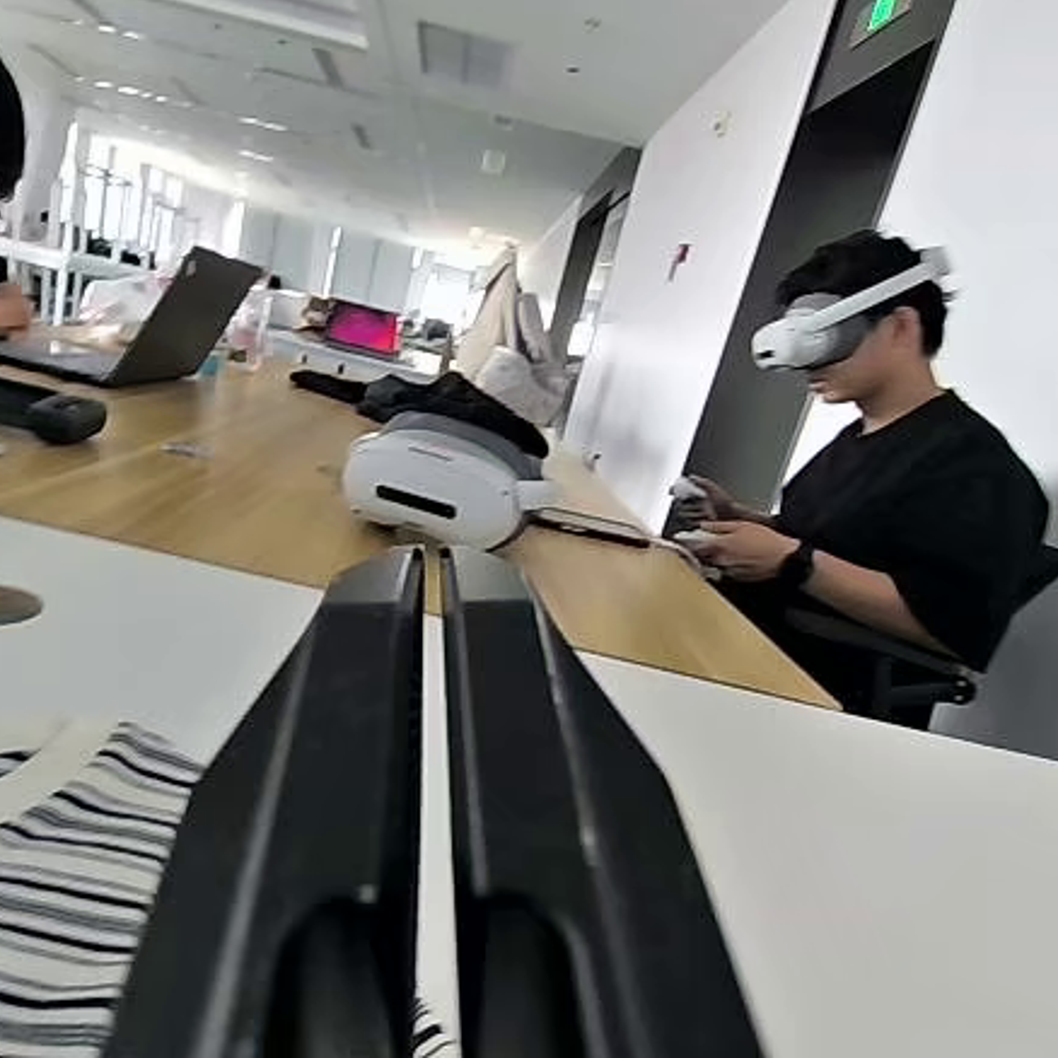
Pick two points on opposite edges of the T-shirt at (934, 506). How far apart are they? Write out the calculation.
Actual span ≈ 24.7 cm
Edges: (887, 573), (991, 428)
Apparent span = √((991 - 887)² + (573 - 428)²) = 178 px
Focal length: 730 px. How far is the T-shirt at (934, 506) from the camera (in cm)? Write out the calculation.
Distance from the camera = focal length · actual span / apparent span = 730 · 24.7 / 178 = 101.3 cm
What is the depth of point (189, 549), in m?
0.514
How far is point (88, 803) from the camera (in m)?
0.258
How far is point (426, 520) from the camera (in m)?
0.640
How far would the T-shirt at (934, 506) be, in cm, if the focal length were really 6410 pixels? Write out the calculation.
Distance from the camera = focal length · actual span / apparent span = 6410 · 24.7 / 178 = 889.5 cm
